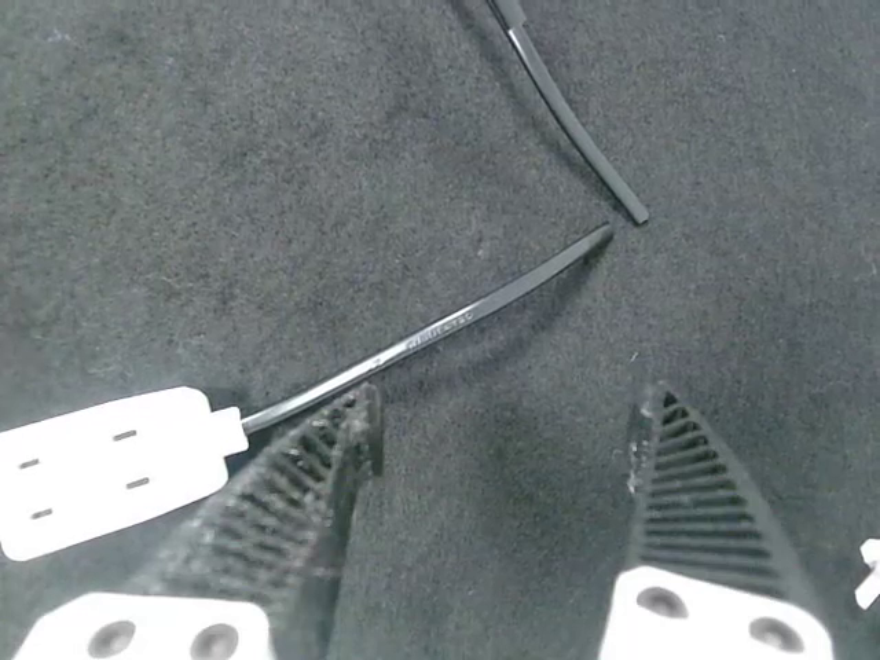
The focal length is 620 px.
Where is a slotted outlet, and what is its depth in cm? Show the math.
Location: (112, 469)
Endpoints: (98, 406), (132, 524)
Apparent size = √((132 - 98)² + (524 - 406)²) = 123 px
Real size ≈ 3.0 cm
Depth = focal length × real size / apparent size = 620 × 3.0 / 123 = 15.1 cm
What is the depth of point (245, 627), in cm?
7.6
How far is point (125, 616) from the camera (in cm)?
7.7
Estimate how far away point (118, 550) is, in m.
0.16
